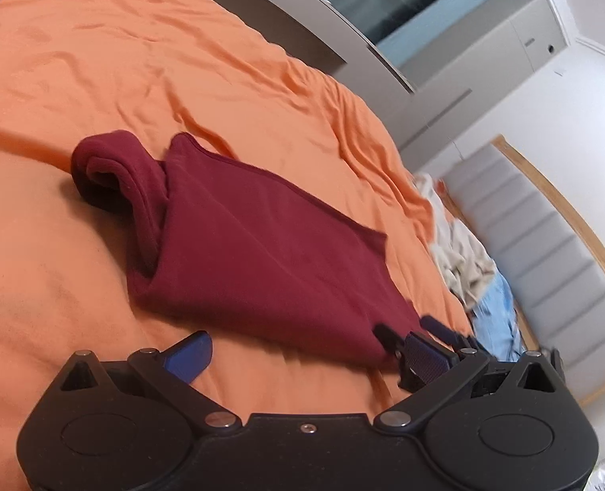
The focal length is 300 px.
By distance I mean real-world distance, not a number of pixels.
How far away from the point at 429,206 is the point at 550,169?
116.9 centimetres

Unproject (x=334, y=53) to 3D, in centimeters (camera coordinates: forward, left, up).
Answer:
(155.4, -19.1, 119.0)

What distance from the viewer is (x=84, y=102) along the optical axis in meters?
0.24

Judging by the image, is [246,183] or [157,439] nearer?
[157,439]

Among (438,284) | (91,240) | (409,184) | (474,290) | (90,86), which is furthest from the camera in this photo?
(409,184)

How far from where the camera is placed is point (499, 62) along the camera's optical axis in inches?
59.75

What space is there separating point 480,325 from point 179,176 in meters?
0.87

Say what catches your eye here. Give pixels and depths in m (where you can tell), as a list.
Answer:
- orange bedsheet (154,79): 0.366 m
- dark red garment (257,246)
- rolled sleeve (110,175)

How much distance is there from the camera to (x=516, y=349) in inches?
30.12

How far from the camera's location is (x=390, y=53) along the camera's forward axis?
189.2 centimetres

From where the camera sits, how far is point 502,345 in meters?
0.72

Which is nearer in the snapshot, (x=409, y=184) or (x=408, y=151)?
(x=409, y=184)

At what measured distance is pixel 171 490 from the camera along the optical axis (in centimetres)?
3.5

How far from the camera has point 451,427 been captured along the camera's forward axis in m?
0.05

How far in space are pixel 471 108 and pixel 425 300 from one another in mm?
1961

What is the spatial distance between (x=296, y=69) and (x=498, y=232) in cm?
117.3

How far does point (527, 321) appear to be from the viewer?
3.201 feet

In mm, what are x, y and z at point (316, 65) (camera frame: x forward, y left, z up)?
(1656, -83, 1161)
